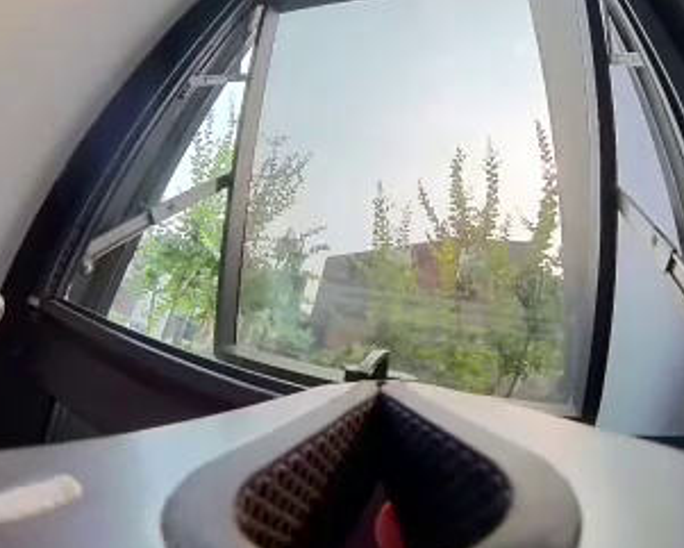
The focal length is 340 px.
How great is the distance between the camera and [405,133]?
570mm

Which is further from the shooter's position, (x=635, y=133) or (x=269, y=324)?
(x=269, y=324)

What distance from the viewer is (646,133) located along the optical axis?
328 millimetres

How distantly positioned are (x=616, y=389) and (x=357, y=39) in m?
0.77

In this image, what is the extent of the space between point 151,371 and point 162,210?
34.3 cm

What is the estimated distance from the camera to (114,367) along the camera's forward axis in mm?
294

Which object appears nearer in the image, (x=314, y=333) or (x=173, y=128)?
(x=173, y=128)

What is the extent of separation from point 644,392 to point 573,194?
32.0 cm

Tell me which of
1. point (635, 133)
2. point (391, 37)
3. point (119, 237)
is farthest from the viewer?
point (391, 37)

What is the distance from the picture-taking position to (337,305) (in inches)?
24.97

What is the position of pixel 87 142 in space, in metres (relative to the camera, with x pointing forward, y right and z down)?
(0.404, -0.356, -0.168)

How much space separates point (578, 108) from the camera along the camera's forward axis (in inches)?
18.00

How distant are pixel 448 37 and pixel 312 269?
19.99 inches

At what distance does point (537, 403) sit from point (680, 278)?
0.32m

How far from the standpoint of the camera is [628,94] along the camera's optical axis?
35.8 cm

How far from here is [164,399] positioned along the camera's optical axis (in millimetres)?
267

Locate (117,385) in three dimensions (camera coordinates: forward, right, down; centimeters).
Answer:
(28.8, -20.2, 10.5)

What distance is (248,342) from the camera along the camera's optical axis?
70.7 cm

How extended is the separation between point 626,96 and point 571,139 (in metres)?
0.12

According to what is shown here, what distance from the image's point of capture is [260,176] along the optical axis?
2.237ft

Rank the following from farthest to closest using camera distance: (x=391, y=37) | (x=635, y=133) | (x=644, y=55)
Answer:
1. (x=391, y=37)
2. (x=635, y=133)
3. (x=644, y=55)

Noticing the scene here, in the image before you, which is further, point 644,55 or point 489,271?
point 489,271

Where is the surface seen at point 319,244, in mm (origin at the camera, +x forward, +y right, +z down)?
(640, -43, -54)
